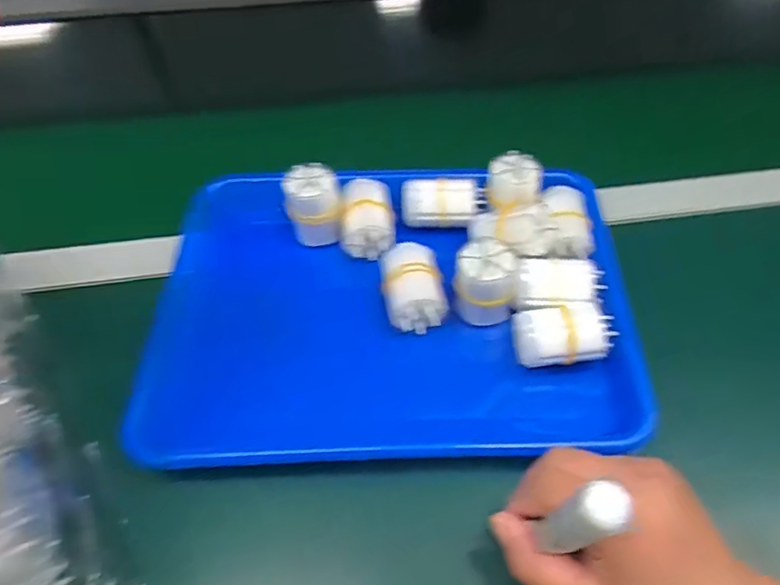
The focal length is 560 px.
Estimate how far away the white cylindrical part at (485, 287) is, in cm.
40.0
